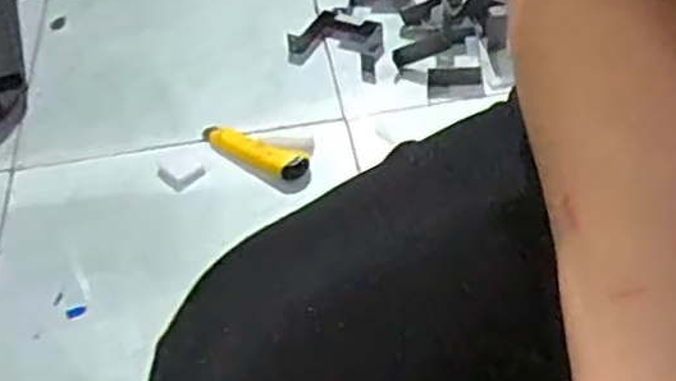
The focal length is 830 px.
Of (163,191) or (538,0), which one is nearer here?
(538,0)

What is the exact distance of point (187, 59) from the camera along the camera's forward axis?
1.18 meters

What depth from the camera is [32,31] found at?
4.029 ft

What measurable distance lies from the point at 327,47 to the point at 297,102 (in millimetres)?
104

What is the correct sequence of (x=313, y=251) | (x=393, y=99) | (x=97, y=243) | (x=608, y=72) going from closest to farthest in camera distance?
(x=608, y=72) < (x=313, y=251) < (x=97, y=243) < (x=393, y=99)

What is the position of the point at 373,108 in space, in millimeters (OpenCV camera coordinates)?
(44, -103, 1032)

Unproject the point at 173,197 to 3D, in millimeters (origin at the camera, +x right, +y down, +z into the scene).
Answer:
(-185, 7, 958)

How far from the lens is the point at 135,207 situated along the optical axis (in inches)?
37.56

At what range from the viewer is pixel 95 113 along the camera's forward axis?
1121 mm

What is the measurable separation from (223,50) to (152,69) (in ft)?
0.34

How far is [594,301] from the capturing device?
246mm

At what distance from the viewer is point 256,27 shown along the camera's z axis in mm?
1172

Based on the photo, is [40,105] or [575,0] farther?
[40,105]

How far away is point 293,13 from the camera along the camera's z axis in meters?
1.17

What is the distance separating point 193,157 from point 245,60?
0.740 ft

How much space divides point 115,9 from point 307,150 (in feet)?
1.46

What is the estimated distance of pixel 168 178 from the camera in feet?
3.15

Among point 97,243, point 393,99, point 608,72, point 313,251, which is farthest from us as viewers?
point 393,99

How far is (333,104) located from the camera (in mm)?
1035

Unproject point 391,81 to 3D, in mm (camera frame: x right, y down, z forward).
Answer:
(68, -141, 1062)

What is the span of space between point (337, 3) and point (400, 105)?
8.07 inches

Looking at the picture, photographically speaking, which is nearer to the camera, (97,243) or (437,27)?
(97,243)

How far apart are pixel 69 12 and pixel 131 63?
0.367ft
